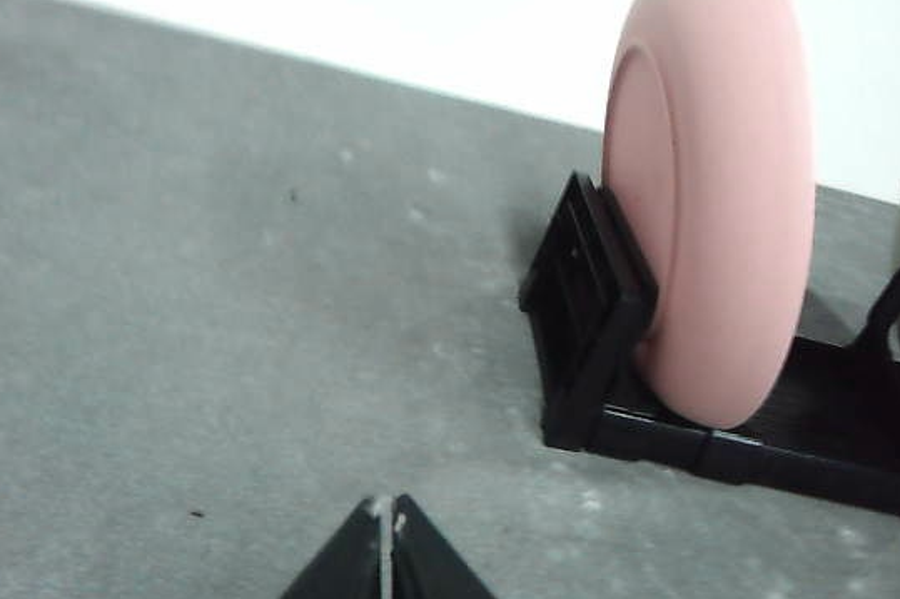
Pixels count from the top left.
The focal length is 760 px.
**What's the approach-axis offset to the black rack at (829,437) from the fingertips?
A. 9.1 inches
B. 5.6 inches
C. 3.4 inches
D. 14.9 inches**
A

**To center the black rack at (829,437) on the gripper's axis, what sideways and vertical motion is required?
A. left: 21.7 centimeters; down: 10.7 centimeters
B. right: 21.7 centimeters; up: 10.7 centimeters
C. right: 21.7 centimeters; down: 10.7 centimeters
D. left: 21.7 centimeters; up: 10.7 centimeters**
C

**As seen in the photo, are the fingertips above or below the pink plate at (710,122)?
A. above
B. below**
B

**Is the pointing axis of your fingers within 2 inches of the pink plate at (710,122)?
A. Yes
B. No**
B

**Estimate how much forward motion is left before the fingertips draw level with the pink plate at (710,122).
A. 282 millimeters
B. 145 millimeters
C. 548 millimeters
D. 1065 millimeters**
B

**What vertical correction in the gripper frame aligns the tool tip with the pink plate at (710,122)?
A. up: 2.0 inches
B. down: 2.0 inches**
A

